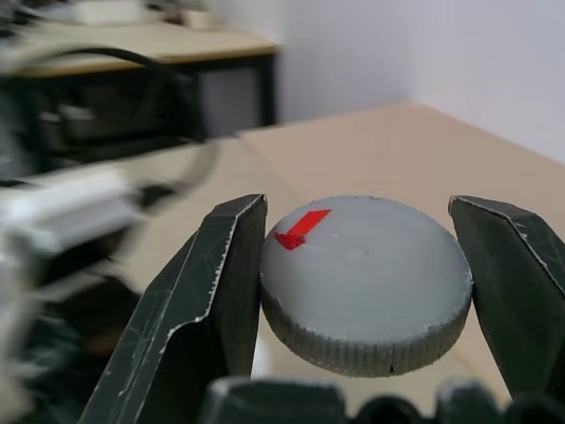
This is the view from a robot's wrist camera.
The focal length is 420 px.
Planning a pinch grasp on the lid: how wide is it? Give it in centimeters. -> 4.3
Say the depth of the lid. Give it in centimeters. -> 8.5
